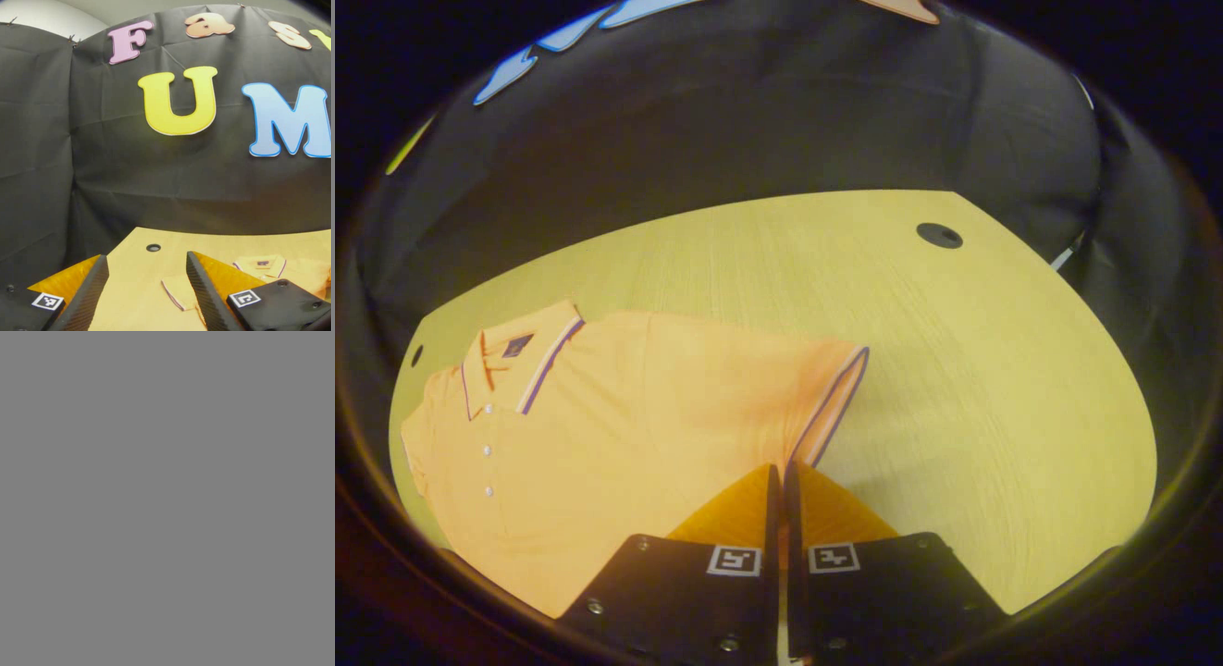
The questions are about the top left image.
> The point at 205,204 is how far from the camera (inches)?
27.0 inches
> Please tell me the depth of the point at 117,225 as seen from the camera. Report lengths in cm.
84.3 centimeters
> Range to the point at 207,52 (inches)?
24.2 inches
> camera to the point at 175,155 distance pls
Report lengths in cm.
70.9 centimeters
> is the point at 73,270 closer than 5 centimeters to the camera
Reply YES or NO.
NO
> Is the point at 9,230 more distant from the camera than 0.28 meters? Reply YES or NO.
YES
